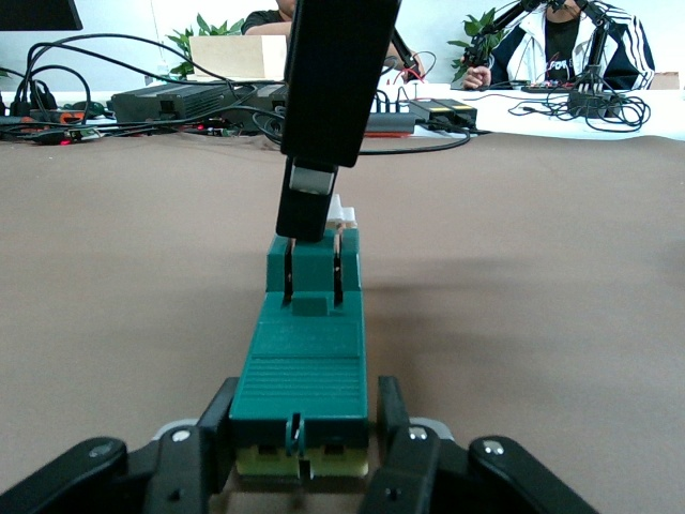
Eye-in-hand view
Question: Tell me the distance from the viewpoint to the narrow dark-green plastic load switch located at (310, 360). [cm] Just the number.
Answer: 14.8

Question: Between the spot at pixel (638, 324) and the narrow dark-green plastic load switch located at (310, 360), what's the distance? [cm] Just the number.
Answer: 17.5

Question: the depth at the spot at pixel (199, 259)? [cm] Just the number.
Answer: 28.1

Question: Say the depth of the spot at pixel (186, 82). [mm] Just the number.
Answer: 789

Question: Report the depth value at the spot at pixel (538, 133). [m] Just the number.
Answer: 0.639

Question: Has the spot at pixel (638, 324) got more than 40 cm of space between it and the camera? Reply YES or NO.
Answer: NO

